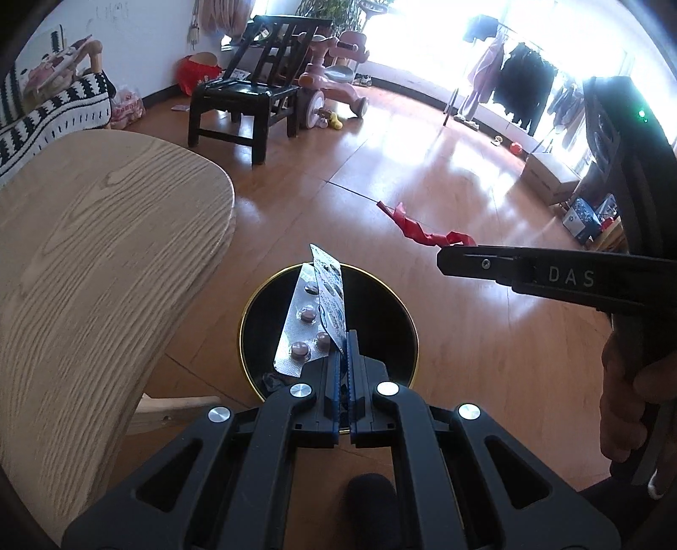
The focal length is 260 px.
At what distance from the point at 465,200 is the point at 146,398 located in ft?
4.496

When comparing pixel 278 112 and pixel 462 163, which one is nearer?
pixel 278 112

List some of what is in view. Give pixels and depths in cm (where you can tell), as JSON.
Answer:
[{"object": "round wooden table", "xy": [85, 262]}, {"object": "red wrapper", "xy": [419, 229]}, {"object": "black gold-rimmed trash bin", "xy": [383, 313], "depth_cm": 40.8}]

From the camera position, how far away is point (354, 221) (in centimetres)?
85.5

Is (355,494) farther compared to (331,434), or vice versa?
(355,494)

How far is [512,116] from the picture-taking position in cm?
159.4

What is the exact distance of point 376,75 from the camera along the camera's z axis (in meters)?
2.285

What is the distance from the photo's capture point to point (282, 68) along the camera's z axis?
896 mm

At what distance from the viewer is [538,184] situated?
1.563m

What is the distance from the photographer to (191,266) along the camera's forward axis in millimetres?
133

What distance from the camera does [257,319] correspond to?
0.354m

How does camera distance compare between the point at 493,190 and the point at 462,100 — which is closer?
the point at 493,190

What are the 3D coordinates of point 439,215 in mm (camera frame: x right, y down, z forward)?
(413, -241, 997)

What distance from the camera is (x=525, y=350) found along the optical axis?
68.7cm

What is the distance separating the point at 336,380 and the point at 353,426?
0.023m

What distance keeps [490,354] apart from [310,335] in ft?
2.414

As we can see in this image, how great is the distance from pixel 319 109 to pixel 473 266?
4.233 ft

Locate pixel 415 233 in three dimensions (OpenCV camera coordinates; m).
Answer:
(0.052, -0.028, 0.174)
